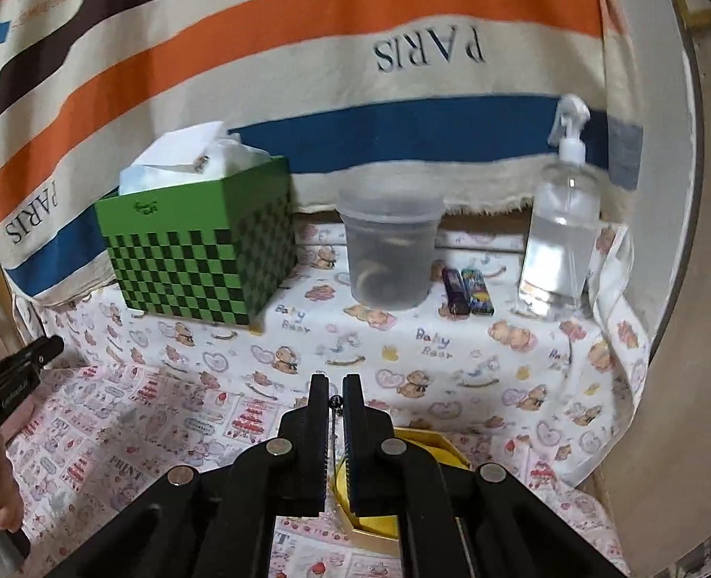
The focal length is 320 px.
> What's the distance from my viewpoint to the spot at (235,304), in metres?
0.269
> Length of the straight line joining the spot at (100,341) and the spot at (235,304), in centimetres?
34.6
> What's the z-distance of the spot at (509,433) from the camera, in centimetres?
31.1
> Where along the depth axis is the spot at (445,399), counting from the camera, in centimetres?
30.5
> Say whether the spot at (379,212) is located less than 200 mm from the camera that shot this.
No
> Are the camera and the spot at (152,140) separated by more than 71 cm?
No
